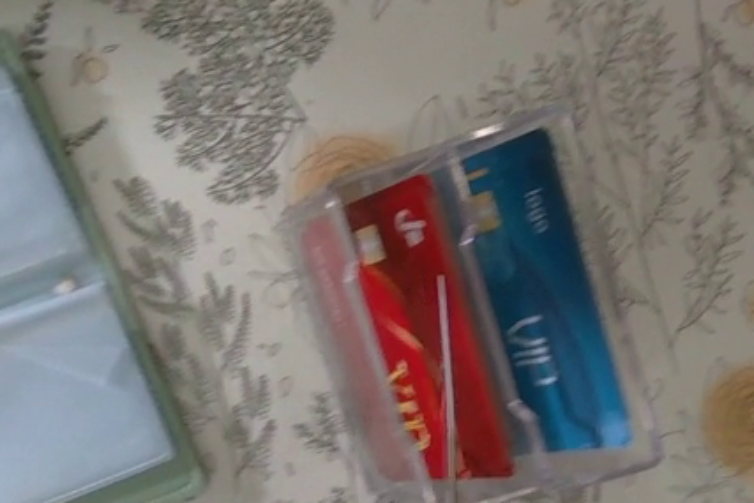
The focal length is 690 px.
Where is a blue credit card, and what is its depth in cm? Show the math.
Pixel: (528, 251)
Edge pixels: (498, 144), (585, 448)
Span in the image = √((585 - 498)² + (448 - 144)²) = 316 px
Physical span ≈ 9.0 cm
Distance from the camera = focal length · physical span / span in the image = 690 · 9.0 / 316 = 19.7 cm
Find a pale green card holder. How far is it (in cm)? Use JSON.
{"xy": [29, 433], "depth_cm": 22.0}
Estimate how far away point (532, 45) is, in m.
0.240
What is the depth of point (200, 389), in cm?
23.4
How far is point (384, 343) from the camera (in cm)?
21.7
